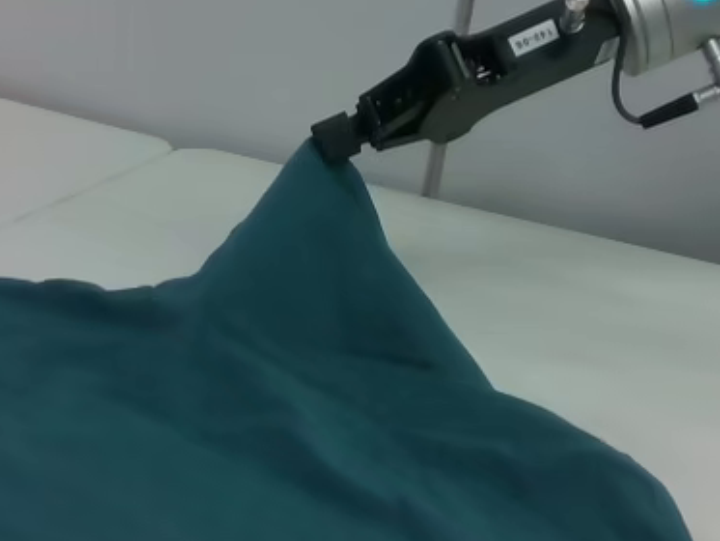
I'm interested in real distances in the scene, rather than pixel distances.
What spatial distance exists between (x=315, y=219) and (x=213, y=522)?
17.7 cm

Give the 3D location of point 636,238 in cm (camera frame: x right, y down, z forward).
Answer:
(18.3, -2.1, 80.4)

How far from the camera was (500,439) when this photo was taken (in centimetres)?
47.1

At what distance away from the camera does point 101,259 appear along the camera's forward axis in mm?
634

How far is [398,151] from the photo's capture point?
2.723 ft

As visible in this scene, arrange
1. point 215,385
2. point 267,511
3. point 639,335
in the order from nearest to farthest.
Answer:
point 267,511, point 215,385, point 639,335

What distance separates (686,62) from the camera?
74.9 cm

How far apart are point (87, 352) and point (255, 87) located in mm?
381

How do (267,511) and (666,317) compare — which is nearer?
(267,511)

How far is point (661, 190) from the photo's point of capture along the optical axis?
0.787 metres

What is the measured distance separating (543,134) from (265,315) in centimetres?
32.4

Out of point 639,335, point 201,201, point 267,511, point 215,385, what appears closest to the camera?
point 267,511

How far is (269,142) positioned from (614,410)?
0.393 meters

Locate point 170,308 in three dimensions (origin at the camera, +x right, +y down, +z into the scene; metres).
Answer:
(-0.089, 0.018, 0.550)

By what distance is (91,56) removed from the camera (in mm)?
886

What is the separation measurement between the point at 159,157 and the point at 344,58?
5.84 inches

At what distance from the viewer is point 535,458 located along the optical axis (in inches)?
18.16

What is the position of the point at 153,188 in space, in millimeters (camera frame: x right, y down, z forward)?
(-135, -54, 764)

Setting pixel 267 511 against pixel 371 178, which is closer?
pixel 267 511

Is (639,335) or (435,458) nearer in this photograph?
(435,458)

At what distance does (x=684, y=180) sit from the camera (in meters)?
0.780

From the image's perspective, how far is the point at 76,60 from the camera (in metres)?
0.892

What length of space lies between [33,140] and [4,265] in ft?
0.808
